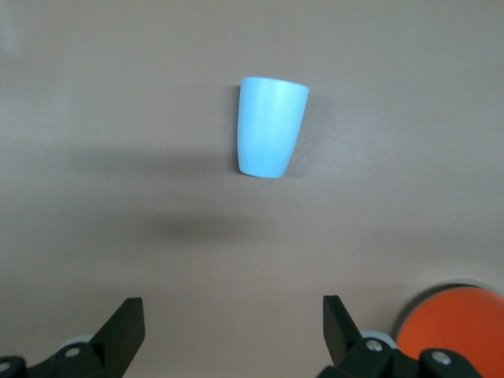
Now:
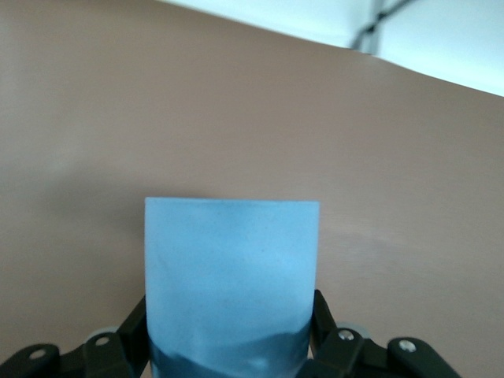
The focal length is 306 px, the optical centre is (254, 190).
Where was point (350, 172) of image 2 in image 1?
[275, 36]
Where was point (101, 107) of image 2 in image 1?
[81, 28]
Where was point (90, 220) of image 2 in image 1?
[101, 114]
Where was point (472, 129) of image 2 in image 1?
out of view
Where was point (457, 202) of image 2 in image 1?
[360, 41]
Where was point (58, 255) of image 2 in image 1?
[88, 142]
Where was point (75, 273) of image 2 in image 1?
[103, 152]
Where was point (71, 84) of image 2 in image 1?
[52, 15]
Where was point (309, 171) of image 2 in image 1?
[246, 42]
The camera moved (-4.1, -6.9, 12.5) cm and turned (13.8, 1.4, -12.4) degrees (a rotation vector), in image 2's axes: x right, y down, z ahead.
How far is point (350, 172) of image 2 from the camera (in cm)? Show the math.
Match in image 1: (275, 36)
Lens distortion: small
Without the rotation = (275, 36) rotated by (-13.8, -1.4, 12.4) degrees = (288, 126)
Disparity in x = 288 - 350 = -62 px
Pixels from centre = 288 - 254 = 34 px
Depth = (focal length × move right - pixels from centre × move ahead) / disparity = (306 × (-4.1) - 34 × 12.5) / (-62) = (-1254.6 - 425) / (-62) = -1679.6 / (-62) = 27.1 cm
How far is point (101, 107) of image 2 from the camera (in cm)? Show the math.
Match in image 1: (81, 28)
Lens distortion: small
Without the rotation = (81, 28) rotated by (-13.8, -1.4, 12.4) degrees = (117, 81)
Disparity in y = 81 - 107 = -26 px
Pixels from centre = 81 - 190 = -109 px
Depth = (focal length × move down - pixels from centre × move ahead) / disparity = (306 × (-6.9) - (-109) × 12.5) / (-26) = (-2111.4 - (-1362.5)) / (-26) = -748.9 / (-26) = 28.8 cm
